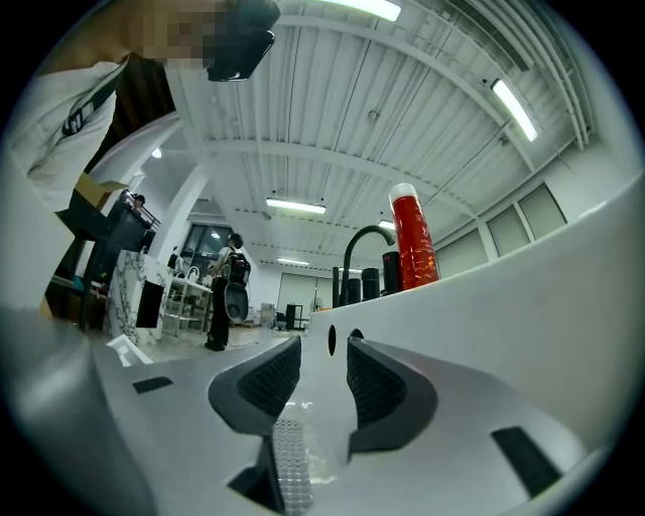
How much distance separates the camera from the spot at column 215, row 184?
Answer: about 2.58 meters
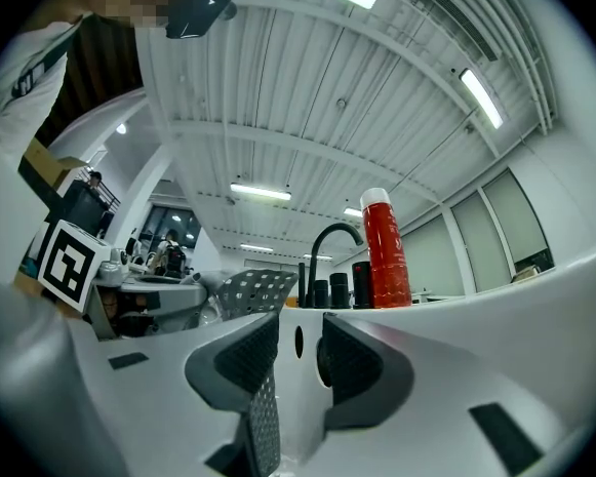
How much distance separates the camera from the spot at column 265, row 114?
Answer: about 1.76 meters
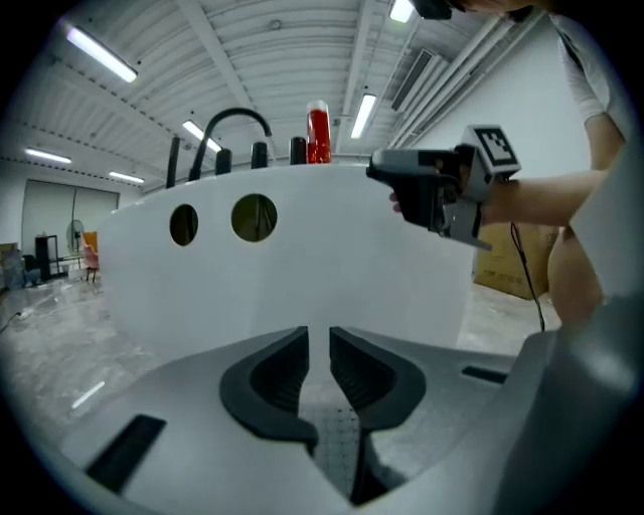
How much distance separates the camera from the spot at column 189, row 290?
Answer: about 0.31 meters
